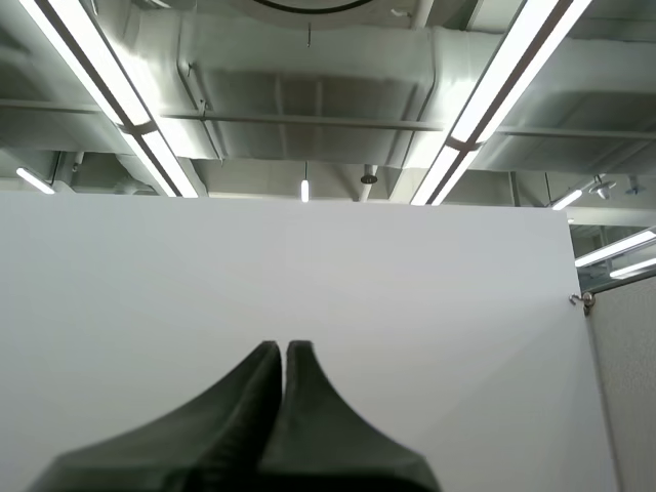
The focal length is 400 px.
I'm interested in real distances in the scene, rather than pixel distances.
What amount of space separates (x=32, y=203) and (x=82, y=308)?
8.26 inches

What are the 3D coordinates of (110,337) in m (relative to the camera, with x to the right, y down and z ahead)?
(-0.321, 0.128, 0.575)

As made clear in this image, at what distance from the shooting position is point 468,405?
559 millimetres

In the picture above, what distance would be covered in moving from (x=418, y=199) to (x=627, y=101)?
4.137 feet

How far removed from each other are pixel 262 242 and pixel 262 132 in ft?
6.34

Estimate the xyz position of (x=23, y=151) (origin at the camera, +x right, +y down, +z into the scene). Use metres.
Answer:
(-2.341, -0.753, 2.993)

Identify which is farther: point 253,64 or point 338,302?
point 253,64

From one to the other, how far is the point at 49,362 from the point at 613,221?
3.55 m

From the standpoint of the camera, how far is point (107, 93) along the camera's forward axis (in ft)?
6.46

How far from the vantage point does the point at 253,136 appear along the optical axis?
7.998 ft

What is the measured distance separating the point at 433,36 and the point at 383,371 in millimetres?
1912

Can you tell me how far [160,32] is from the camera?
1.95m

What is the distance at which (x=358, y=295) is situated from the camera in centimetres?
59.4

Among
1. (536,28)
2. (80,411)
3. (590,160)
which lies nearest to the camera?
(80,411)

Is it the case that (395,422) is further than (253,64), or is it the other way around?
(253,64)

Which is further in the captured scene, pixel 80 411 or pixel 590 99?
pixel 590 99

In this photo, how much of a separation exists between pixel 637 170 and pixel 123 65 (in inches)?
118.67

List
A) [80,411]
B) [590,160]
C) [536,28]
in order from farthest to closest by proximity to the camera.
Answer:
1. [590,160]
2. [536,28]
3. [80,411]

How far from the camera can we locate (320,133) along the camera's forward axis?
2.37 metres

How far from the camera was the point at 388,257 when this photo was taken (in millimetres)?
610

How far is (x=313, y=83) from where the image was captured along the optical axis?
2.01 metres

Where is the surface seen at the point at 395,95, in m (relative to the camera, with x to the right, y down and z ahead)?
(0.334, -0.799, 2.050)

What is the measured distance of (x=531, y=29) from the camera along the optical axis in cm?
144.2
